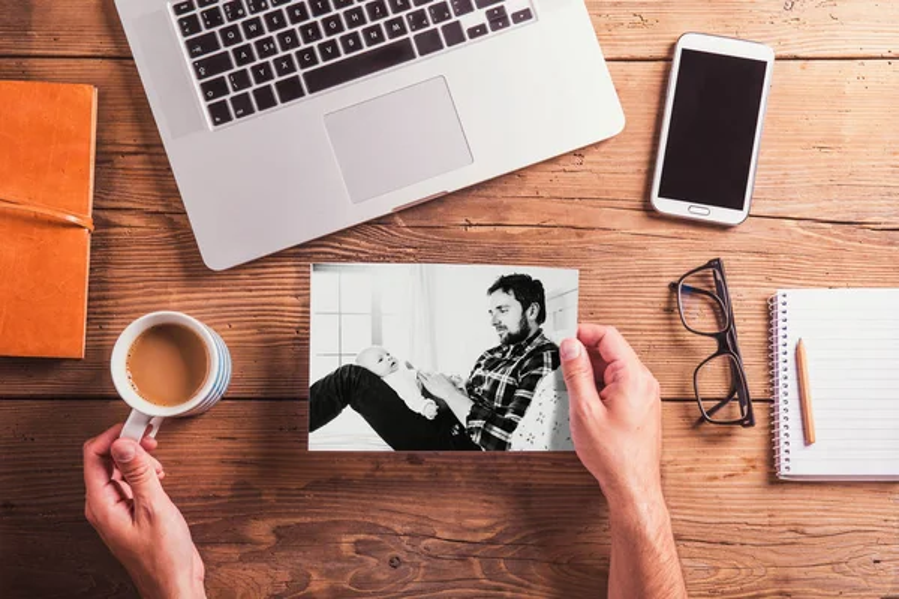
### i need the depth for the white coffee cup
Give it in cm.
83 cm

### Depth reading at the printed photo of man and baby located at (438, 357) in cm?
90 cm

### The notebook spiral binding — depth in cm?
92 cm

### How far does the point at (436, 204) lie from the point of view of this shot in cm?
92 cm

